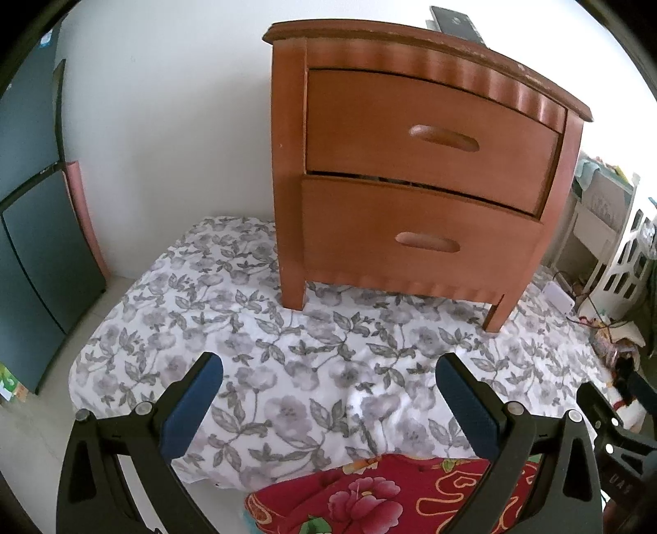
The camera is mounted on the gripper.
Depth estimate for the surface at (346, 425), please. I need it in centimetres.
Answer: about 32.4 centimetres
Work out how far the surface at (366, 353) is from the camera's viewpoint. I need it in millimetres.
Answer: about 426 millimetres
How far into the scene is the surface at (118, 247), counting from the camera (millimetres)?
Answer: about 1049 millimetres
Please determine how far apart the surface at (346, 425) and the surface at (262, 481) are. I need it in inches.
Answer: about 5.8 inches
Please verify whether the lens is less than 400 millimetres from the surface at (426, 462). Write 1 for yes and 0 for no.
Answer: 1
